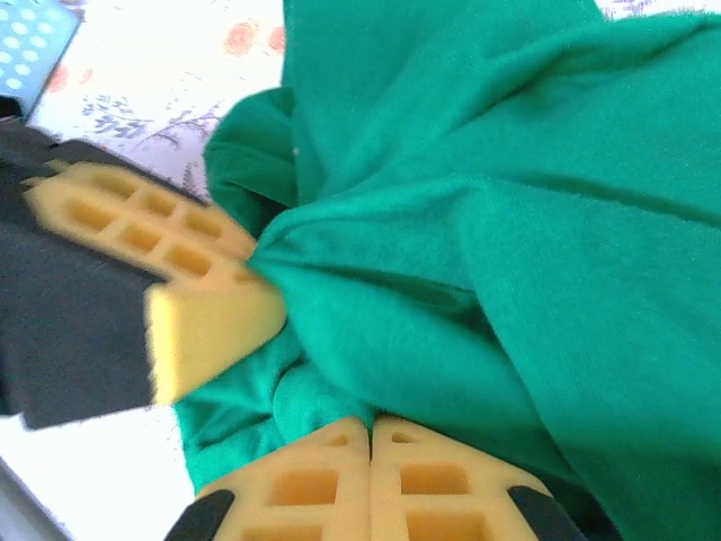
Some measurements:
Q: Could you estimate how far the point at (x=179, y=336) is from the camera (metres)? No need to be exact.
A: about 0.10 m
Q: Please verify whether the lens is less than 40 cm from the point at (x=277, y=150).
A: yes
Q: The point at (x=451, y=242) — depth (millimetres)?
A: about 102 mm
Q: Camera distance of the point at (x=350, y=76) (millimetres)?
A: about 187 mm
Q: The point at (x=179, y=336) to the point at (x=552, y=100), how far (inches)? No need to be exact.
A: about 5 in
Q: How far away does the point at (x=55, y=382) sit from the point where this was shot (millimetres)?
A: about 99 mm
